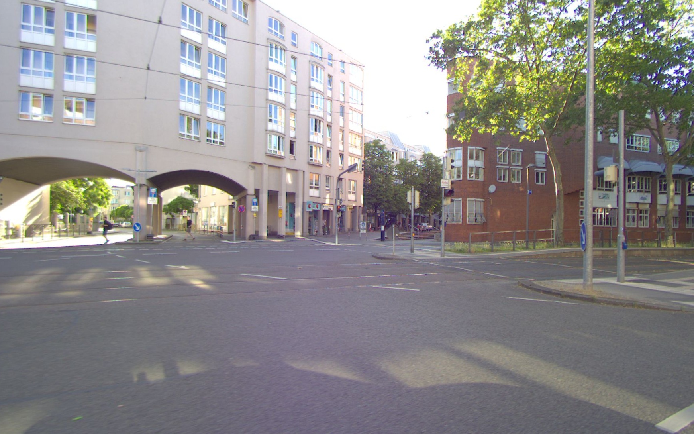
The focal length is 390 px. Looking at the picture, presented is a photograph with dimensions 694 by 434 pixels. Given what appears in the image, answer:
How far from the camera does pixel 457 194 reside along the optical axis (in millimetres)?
38823

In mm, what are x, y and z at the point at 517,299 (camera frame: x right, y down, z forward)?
(3174, 1476, 7345)

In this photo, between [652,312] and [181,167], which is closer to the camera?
[652,312]

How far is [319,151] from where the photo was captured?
4196cm

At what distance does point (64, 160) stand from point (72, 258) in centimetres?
1996

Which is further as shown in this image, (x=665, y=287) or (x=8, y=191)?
(x=8, y=191)

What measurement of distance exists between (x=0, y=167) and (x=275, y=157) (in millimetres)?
20093

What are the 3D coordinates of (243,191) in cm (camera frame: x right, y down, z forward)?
(-959, -231, 3626)

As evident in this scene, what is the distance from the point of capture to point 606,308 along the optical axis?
270 inches

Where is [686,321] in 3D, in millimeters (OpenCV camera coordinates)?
(5247, 1552, 6135)

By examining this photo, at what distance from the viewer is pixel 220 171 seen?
106 feet

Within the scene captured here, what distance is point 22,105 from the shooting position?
2574 cm

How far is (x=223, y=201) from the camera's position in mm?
49899

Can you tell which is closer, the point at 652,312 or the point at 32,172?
the point at 652,312

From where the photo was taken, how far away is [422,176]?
7316 cm

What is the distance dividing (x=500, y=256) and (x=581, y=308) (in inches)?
429

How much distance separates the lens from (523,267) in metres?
13.0

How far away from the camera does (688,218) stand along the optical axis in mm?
51193

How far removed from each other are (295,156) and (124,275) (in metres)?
30.4

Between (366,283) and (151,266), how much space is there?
669cm

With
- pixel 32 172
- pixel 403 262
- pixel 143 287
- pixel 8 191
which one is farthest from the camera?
pixel 32 172

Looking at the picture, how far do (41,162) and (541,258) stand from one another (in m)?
33.4

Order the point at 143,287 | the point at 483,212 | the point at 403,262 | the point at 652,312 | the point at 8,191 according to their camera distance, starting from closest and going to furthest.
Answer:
the point at 652,312, the point at 143,287, the point at 403,262, the point at 8,191, the point at 483,212
